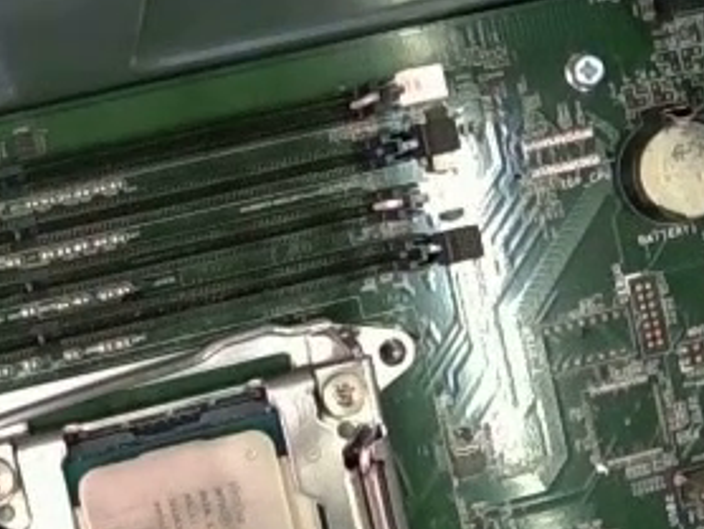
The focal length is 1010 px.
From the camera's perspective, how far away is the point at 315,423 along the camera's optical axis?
19.6 centimetres

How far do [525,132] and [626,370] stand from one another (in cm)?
5.3

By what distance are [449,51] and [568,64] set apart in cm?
2.5

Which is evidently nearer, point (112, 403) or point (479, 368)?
point (112, 403)

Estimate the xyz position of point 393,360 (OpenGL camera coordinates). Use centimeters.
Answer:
(0.8, -1.9, -20.6)

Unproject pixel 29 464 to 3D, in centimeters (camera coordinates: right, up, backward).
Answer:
(-6.1, -3.8, -18.3)

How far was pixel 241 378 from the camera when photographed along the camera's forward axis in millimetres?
196

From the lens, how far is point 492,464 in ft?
0.70

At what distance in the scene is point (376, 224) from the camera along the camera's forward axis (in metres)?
0.20

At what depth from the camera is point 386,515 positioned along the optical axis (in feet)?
0.66

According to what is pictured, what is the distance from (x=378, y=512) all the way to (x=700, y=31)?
0.390 ft

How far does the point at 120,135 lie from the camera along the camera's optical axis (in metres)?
0.19

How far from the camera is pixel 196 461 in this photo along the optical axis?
0.19 m

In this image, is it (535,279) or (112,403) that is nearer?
(112,403)

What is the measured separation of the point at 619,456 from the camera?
21.9 cm

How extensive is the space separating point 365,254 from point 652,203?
0.06m

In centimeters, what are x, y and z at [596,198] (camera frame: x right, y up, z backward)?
(4.9, 1.4, -21.7)

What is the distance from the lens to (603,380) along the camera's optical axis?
218 mm

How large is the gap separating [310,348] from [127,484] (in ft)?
0.14

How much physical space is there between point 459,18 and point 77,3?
0.10 metres
